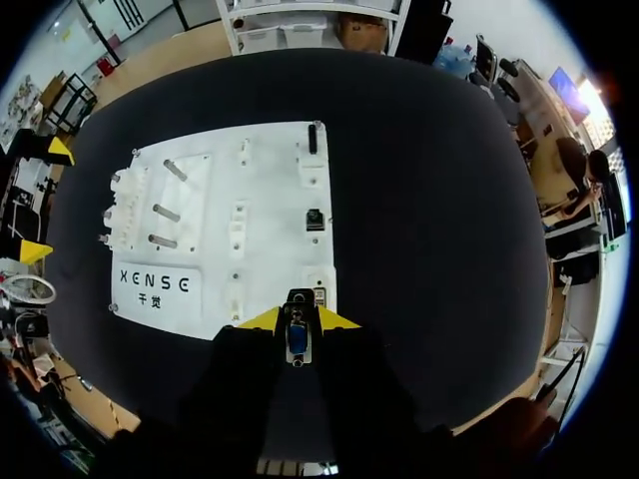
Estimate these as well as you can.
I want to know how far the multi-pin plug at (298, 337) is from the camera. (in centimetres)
9.7 centimetres from the camera.
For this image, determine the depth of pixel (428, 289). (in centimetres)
Estimated at 19.9 centimetres.
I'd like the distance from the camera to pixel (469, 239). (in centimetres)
Around 21.0 centimetres.
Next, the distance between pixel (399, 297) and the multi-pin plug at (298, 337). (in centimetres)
My estimate is 14.3 centimetres.
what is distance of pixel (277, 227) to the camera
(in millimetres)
Pixel (277, 227) sits about 209 millimetres away.
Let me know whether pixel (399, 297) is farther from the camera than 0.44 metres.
no
